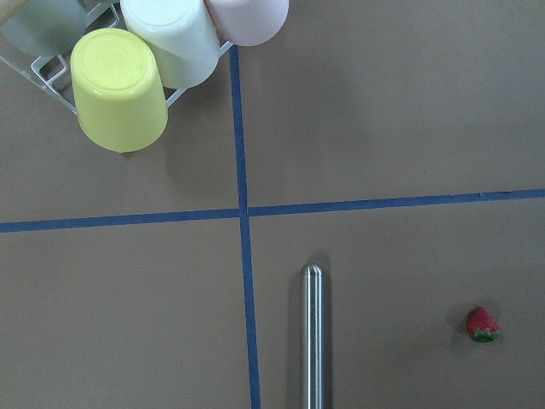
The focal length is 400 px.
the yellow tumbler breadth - 0.06 metres
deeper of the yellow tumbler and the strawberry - the strawberry
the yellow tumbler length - 0.10 metres
